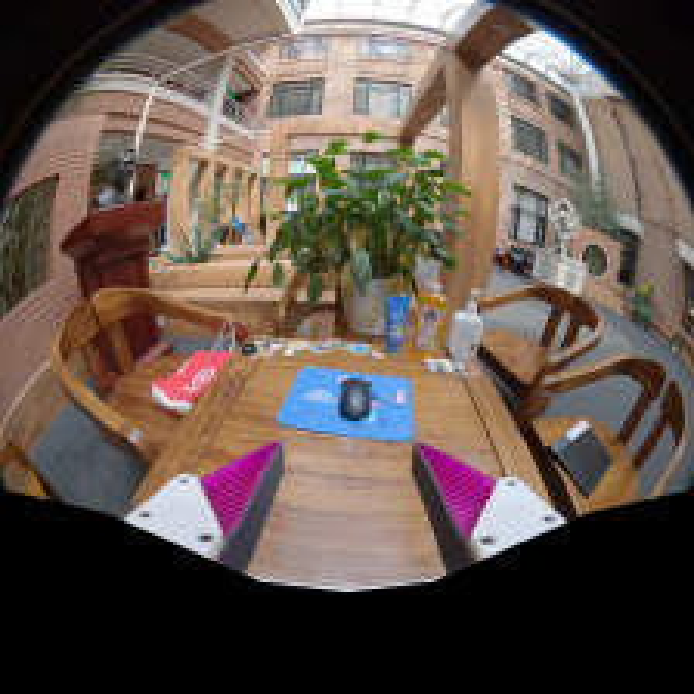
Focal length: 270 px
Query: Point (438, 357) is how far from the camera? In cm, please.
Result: 73 cm.
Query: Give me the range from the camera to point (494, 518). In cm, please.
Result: 7 cm.
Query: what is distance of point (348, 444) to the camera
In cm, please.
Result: 45 cm.
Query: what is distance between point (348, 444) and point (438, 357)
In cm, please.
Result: 41 cm.
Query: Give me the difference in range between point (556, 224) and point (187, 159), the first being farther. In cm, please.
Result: 55 cm.
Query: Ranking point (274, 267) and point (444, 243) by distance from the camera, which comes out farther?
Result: Point (444, 243).
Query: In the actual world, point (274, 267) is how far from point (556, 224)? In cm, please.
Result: 626 cm.
